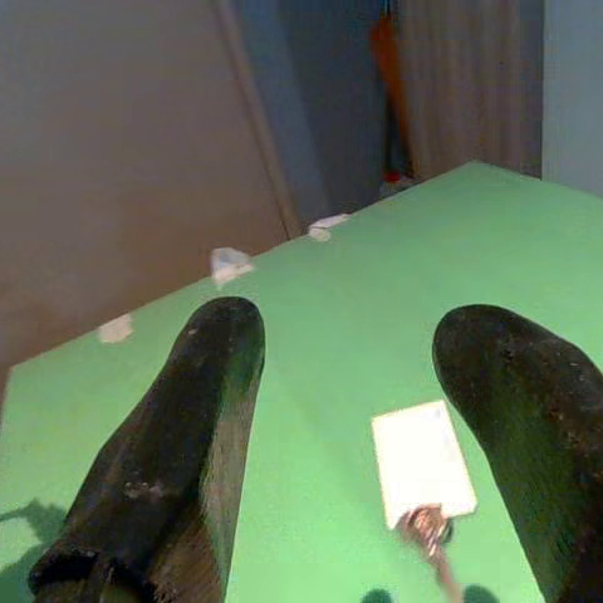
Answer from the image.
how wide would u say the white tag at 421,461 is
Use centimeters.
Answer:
5.3
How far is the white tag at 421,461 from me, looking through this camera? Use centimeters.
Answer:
32.6
